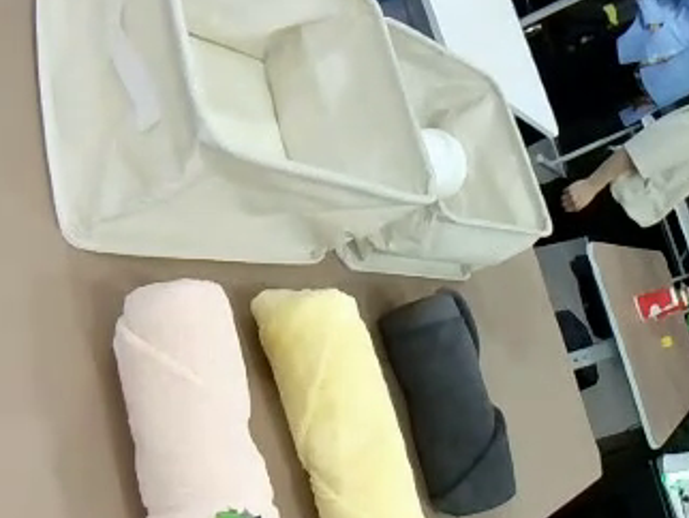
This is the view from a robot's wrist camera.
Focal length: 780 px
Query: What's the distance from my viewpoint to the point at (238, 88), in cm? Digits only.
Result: 68.5
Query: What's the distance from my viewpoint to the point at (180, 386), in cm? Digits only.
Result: 43.2
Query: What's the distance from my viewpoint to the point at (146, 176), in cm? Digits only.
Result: 45.5
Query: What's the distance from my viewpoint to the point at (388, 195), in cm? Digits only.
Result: 56.7
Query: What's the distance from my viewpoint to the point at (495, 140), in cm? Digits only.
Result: 92.1
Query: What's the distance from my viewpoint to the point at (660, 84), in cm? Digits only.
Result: 287.5
